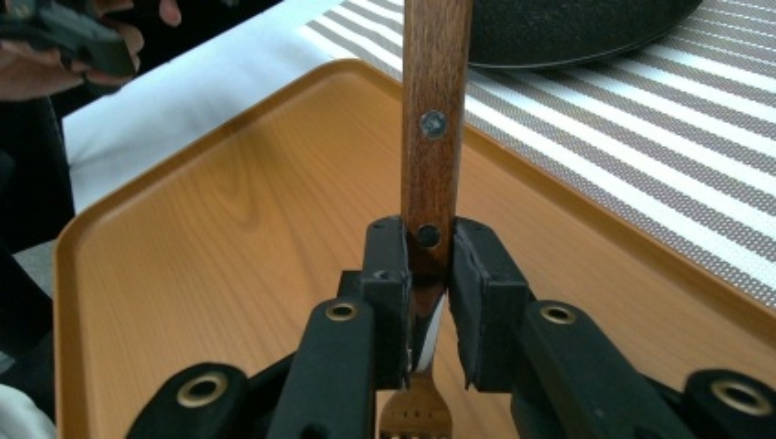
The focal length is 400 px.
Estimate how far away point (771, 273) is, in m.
0.17
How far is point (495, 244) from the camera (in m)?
0.09
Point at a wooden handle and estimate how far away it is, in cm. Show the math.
Pixel: (438, 19)
Edge pixels: (402, 136), (459, 138)
Apparent span = sqrt((459 - 402)**2 + (138 - 136)**2) = 57 px
Physical span ~ 1.1 cm
Depth = focal length * physical span / apparent span = 400 * 1.1 / 57 = 7.7 cm
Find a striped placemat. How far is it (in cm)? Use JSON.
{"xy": [648, 123], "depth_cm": 22.9}
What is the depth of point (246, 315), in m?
0.22
